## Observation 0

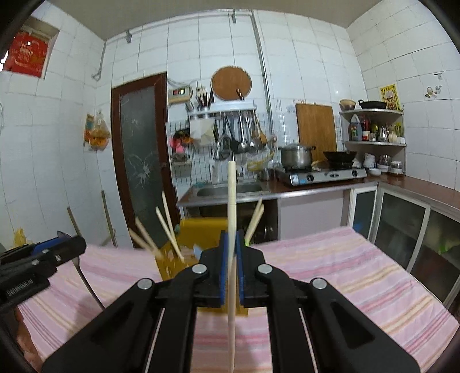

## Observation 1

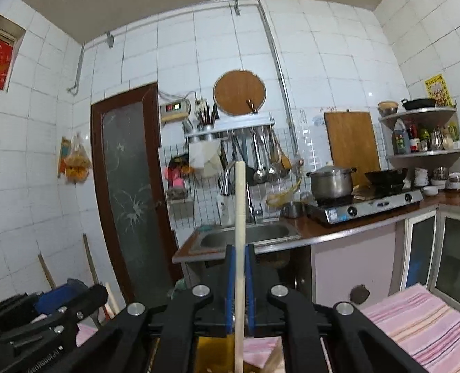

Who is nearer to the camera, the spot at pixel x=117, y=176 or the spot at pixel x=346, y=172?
spot at pixel x=346, y=172
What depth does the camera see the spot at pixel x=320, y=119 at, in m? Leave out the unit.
1.40
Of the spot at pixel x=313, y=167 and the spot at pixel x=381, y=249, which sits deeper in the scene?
spot at pixel x=313, y=167
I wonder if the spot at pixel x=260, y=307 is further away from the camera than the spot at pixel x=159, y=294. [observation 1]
no
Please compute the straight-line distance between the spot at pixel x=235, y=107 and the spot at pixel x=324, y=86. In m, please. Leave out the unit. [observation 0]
1.02
